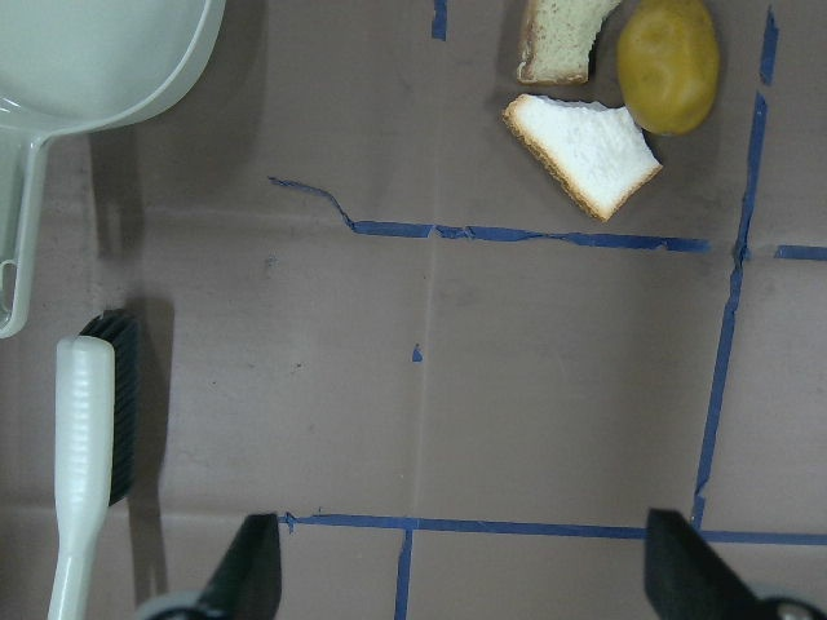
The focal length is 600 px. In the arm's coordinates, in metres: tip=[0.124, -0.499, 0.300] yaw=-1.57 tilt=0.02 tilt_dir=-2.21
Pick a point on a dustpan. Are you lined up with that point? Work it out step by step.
Dustpan: pixel (87, 65)
Where the gripper would land: (426, 336)
Error right in the picture ≈ -0.237 m
Error up in the picture ≈ 0.203 m
Picture right, in the arm's axes = (cos(yaw), sin(yaw)) = (cos(-1.57), sin(-1.57)) = (0.001, -1.000)
Picture up, in the arm's axes = (-sin(yaw), cos(yaw)) = (1.000, 0.001)
Move = error right × picture right + error up × picture up = -0.237 × (0.001, -1.000) + 0.203 × (1.000, 0.001) = (0.203, 0.237) m
Target = tip + move = (0.124, -0.499) + (0.203, 0.237) = (0.327, -0.262) m
Distance to move = √(0.203² + 0.237²) = 0.312 m
Lined up (within 0.02 m)? 0.312 ≥ 0.02, so no
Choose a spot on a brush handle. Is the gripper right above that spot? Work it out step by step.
Brush handle: pixel (84, 386)
Where the gripper would land: (426, 336)
Error right in the picture ≈ -0.235 m
Error up in the picture ≈ -0.020 m
Picture right, in the arm's axes = (cos(yaw), sin(yaw)) = (cos(-1.57), sin(-1.57)) = (0.001, -1.000)
Picture up, in the arm's axes = (-sin(yaw), cos(yaw)) = (1.000, 0.001)
Move = error right × picture right + error up × picture up = -0.235 × (0.001, -1.000) + (-0.020) × (1.000, 0.001) = (-0.020, 0.235) m
Target = tip + move = (0.124, -0.499) + (-0.020, 0.235) = (0.104, -0.264) m
Distance to move = √((-0.020)² + 0.235²) = 0.236 m
Lined up (within 0.02 m)? 0.236 ≥ 0.02, so no
